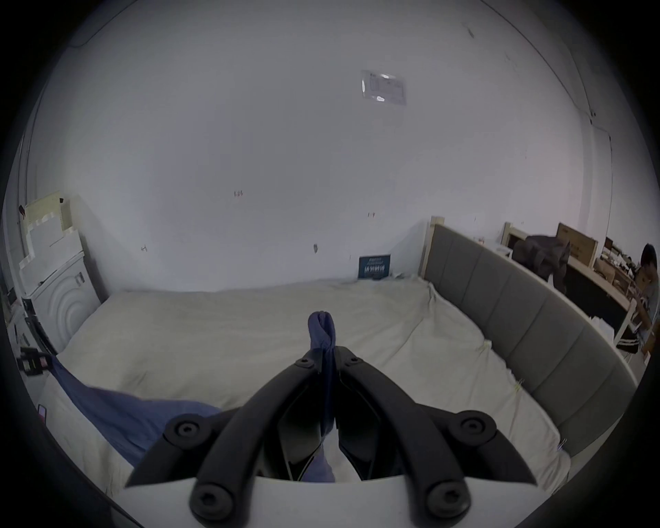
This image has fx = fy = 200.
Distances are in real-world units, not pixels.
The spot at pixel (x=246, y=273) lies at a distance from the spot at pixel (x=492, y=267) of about 41.7 in.
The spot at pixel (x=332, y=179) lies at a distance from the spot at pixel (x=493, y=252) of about 27.9 in.
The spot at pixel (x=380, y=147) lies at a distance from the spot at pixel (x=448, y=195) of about 18.8 in.
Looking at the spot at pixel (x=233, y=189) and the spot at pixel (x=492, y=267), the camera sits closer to the spot at pixel (x=492, y=267).
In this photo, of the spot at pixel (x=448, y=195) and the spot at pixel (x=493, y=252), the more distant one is the spot at pixel (x=448, y=195).
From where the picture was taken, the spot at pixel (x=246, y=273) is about 36.3 in away.
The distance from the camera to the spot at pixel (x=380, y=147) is 30.3 in.
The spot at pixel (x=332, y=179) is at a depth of 31.8 in.
